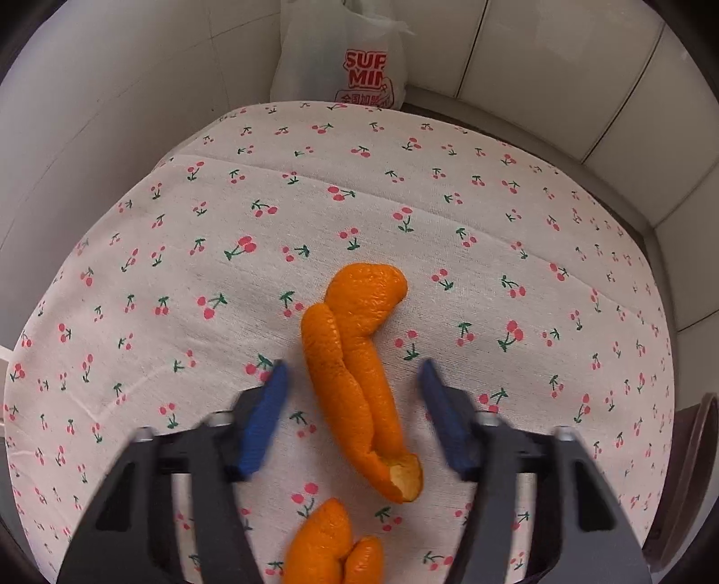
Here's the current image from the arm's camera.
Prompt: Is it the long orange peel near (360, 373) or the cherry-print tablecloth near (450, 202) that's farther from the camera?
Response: cherry-print tablecloth

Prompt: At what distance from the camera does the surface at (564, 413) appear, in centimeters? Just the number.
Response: 11.3

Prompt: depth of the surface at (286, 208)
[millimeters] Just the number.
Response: 151

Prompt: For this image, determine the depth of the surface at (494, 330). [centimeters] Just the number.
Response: 12.9

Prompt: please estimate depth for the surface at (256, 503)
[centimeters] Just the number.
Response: 9.3

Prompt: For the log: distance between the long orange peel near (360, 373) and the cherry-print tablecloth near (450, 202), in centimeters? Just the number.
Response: 12.1

